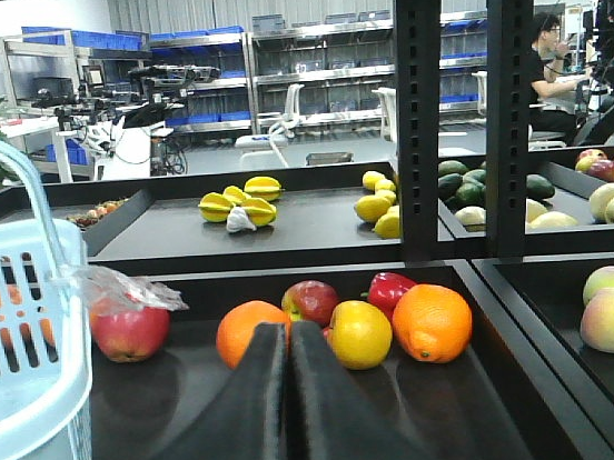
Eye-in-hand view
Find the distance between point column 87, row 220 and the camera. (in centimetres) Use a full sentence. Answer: Point column 87, row 220 appears at a camera distance of 139.4 cm.
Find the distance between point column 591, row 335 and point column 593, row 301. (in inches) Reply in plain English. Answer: Straight-line distance, point column 591, row 335 to point column 593, row 301: 1.6 in.
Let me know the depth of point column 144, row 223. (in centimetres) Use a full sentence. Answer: Along the camera's viewing axis, point column 144, row 223 is 140.4 cm out.
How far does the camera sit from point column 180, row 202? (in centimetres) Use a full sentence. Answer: The distance between the lens and point column 180, row 202 is 159.7 cm.
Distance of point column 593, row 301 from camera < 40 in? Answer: Yes.
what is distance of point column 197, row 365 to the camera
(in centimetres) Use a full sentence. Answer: The z-distance from the camera to point column 197, row 365 is 72.8 cm.
